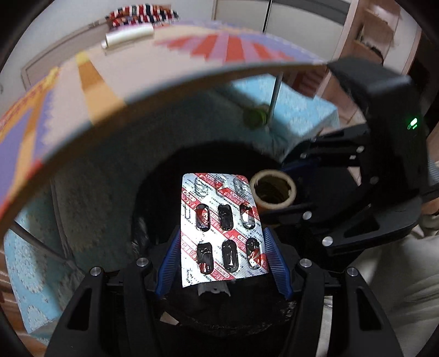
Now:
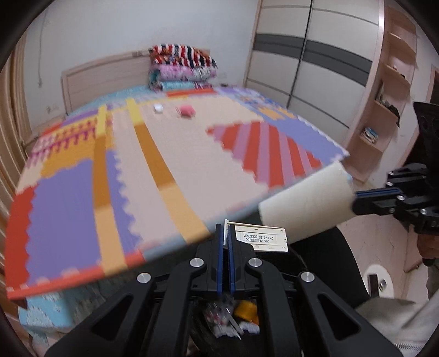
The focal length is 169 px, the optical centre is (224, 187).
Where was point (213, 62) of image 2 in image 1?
[174, 14]
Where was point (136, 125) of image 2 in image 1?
[80, 64]
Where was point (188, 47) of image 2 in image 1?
[147, 5]
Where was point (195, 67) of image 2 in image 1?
[155, 22]
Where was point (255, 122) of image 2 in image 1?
[212, 34]
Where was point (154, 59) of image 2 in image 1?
[111, 23]
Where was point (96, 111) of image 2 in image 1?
[47, 74]
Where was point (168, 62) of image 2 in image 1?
[126, 22]
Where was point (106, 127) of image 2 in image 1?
[52, 79]
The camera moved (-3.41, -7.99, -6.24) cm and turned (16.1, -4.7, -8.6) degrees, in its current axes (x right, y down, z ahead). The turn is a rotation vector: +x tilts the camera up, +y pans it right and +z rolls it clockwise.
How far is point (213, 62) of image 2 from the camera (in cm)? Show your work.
Same point in image 1: (174, 14)
Lens distortion: too large to triangulate
Depth by eye ≈ 140.2 cm
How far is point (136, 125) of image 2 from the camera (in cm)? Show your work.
Same point in image 1: (80, 64)
Lens distortion: too large to triangulate
Depth by eye ≈ 30.1 cm
